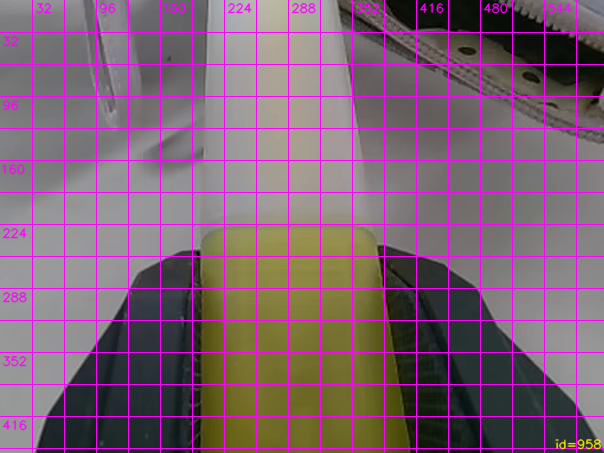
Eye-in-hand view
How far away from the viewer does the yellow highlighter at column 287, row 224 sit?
About 9.0cm
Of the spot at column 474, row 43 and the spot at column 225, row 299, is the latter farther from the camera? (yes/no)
No
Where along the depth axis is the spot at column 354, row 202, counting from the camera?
About 9.4cm
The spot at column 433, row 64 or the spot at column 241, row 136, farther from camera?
The spot at column 433, row 64
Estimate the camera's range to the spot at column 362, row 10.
About 15.5cm
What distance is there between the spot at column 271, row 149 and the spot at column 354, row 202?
About 1.6cm
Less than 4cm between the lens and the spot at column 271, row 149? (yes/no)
No
